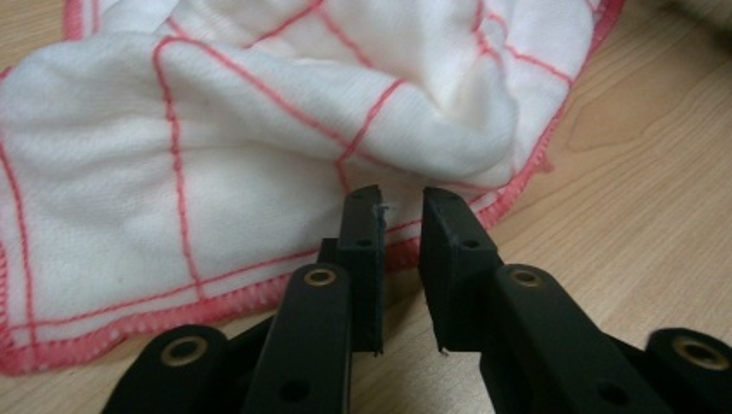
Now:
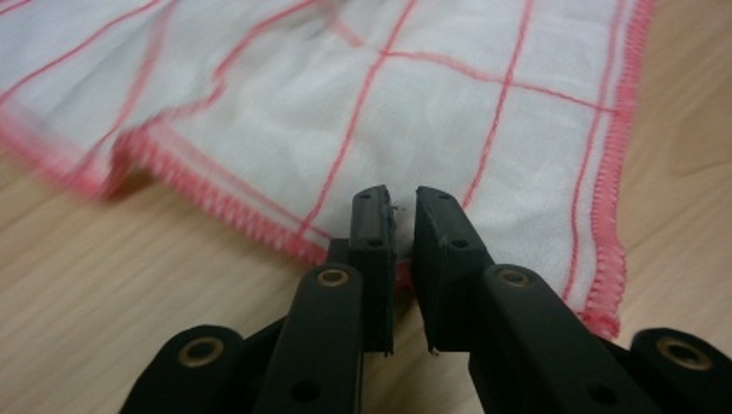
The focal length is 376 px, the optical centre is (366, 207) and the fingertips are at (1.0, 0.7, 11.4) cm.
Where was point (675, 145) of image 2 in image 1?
[573, 126]
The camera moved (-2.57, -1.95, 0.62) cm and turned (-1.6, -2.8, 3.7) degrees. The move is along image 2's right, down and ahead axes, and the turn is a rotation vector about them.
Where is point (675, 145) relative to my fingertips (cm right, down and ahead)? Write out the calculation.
Match in image 1: (573, 126)
Lens distortion: small
Corrected for the turn = (573, 126) rotated by (1.6, 2.8, -3.7) degrees = (593, 98)
Shift in x = 593 − 675 = -82 px
Pixels from centre = 593 − 366 = 227 px
Depth = (focal length × move right − pixels from centre × move ahead) / shift = (376 × (-2.57) − 227 × 0.62) / (-82) = (-966.32 − 140.74) / (-82) = -1107.06 / (-82) = 13.5 cm
Right of the camera ≈ 11.3 cm
Down from the camera ≈ -2.2 cm
Offset = (right, down, depth) − fingertips = (11.3, -2.2, 13.5) − (1.0, 0.7, 11.4) = (10.3, -2.9, 2.1) cm
Would the fingertips close on that exact spot? no
